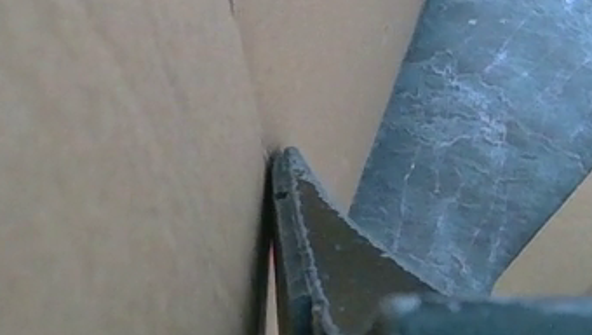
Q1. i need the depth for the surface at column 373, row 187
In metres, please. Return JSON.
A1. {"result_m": 0.300}

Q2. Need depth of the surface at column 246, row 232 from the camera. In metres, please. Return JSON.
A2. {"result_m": 0.113}

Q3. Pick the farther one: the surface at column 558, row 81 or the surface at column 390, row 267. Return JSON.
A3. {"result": "surface at column 558, row 81"}

